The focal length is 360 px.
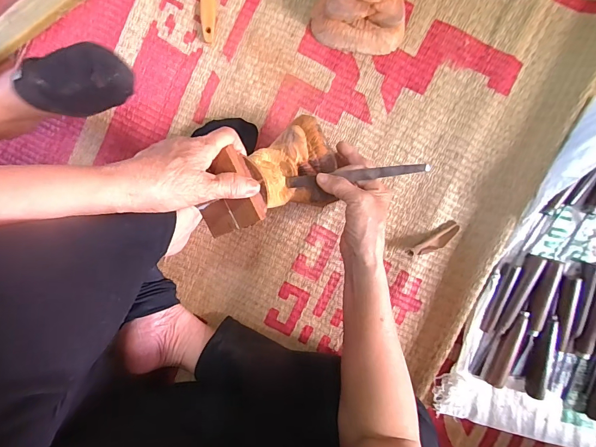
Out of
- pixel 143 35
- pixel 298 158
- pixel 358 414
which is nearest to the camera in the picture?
pixel 358 414

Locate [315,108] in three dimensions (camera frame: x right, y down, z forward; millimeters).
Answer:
(24, -161, 504)

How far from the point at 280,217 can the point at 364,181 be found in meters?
0.141

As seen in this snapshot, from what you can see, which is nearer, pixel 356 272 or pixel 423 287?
pixel 356 272

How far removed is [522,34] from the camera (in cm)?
49.2

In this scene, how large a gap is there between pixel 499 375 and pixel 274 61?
53.9 cm

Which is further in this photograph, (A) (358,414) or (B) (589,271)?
(B) (589,271)

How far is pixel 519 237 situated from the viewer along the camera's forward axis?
0.496 m

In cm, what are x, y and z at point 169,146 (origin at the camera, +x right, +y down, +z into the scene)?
(-11.2, -6.7, 30.5)

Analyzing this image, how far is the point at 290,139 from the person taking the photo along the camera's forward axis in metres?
0.435

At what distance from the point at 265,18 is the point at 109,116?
25.9cm

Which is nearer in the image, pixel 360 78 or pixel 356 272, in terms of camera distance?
pixel 356 272

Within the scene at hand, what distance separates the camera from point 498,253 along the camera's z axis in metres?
0.497

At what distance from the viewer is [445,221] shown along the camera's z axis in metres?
0.520

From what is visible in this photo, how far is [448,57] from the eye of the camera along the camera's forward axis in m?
0.502

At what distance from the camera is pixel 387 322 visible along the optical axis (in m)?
0.407

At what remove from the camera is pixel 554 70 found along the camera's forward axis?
1.643 feet

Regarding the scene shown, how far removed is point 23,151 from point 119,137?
0.144m

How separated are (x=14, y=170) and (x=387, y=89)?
446 millimetres

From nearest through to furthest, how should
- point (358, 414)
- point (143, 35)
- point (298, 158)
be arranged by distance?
point (358, 414)
point (298, 158)
point (143, 35)

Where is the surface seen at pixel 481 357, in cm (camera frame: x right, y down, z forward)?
(25.8, 19.1, 52.6)

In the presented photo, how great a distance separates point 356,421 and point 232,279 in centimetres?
24.3

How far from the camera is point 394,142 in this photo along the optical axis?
51.6 cm
